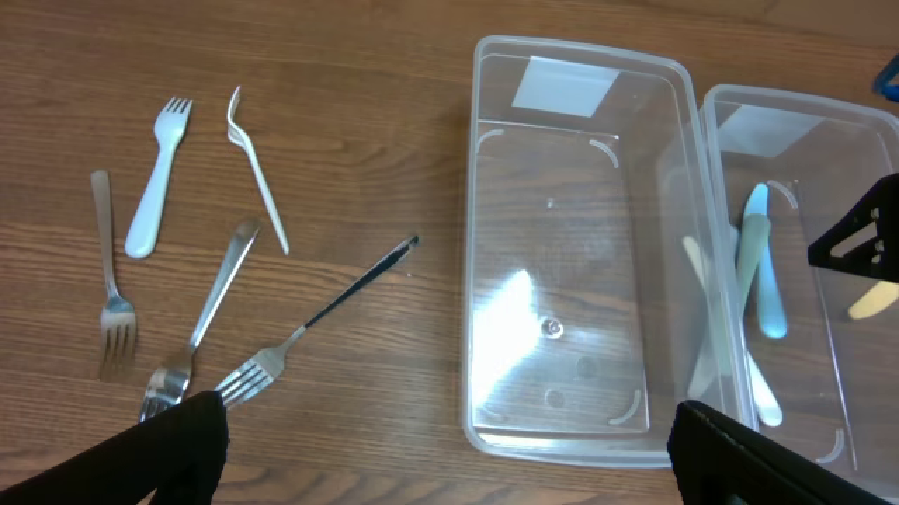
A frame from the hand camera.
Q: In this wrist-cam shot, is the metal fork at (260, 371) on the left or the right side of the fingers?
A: left
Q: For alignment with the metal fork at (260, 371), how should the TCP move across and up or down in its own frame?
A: left: 5.8 inches, down: 6.4 inches
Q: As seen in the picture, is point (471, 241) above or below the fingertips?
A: above
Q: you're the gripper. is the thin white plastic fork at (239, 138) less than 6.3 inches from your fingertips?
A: no
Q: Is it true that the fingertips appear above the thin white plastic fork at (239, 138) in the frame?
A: no
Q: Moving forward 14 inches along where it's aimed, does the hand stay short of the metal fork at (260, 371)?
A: no
